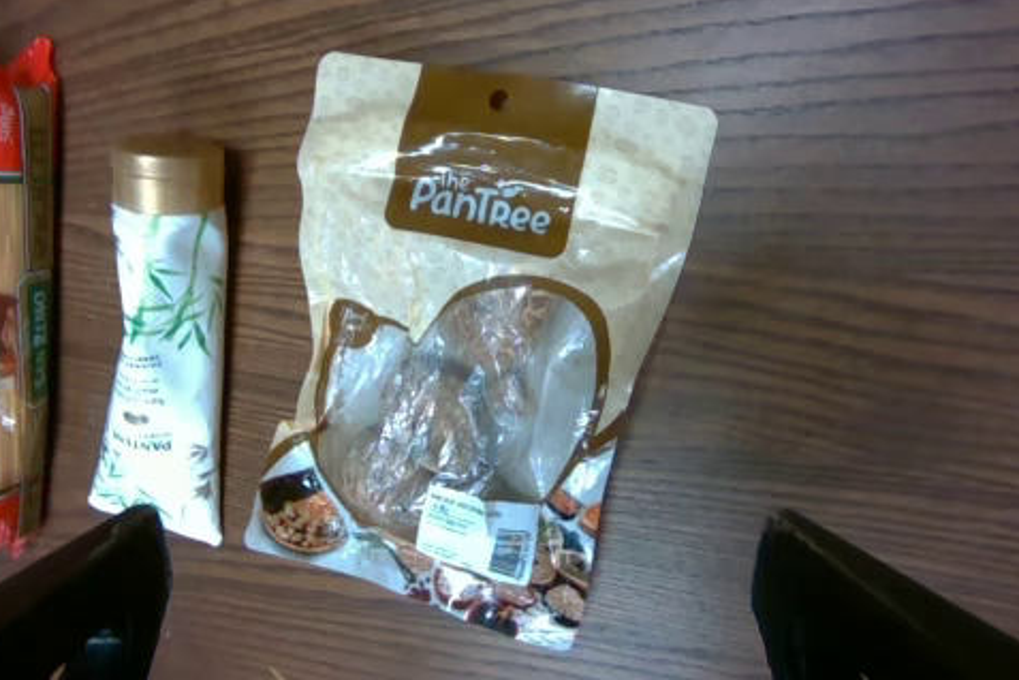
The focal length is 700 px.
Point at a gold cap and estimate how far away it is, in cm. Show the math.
Position in the image: (167, 165)
Opposite edges: (114, 173), (223, 173)
Span in pixels = 223 - 114 = 109 px
True span ≈ 4.5 cm
Depth = focal length * true span / span in pixels = 700 * 4.5 / 109 = 28.9 cm
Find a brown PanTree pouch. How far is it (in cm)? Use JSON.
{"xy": [503, 187], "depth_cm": 26.0}
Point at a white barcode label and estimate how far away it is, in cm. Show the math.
Position in the image: (475, 533)
Opposite edges: (419, 523), (533, 546)
Span in pixels = sqrt((533 - 419)^2 + (546 - 523)^2) = 116 px
True span ≈ 4.8 cm
Depth = focal length * true span / span in pixels = 700 * 4.8 / 116 = 29.0 cm
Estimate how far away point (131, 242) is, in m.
0.297
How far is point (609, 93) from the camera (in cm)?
25.3
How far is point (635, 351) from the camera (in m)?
0.263
